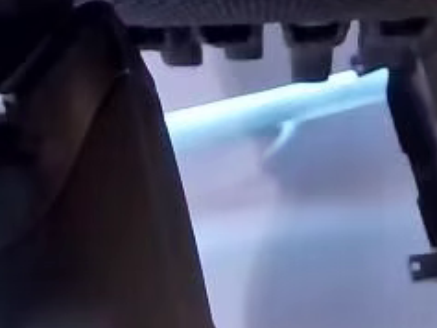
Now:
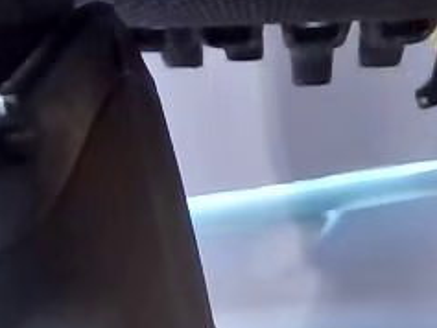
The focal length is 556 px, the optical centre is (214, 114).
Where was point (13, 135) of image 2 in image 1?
on the gripper
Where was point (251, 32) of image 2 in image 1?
on the gripper
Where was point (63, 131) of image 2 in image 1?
on the gripper
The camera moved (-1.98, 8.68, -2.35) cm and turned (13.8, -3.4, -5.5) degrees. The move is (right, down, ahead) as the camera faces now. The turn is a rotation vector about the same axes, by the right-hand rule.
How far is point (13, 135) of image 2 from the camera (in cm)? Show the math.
Same point in image 1: it moves with the camera, so can't triangulate
Depth by eye ~ 5.8 cm
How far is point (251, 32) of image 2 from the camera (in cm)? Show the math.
Same point in image 1: it moves with the camera, so can't triangulate
Depth by eye ~ 9.8 cm
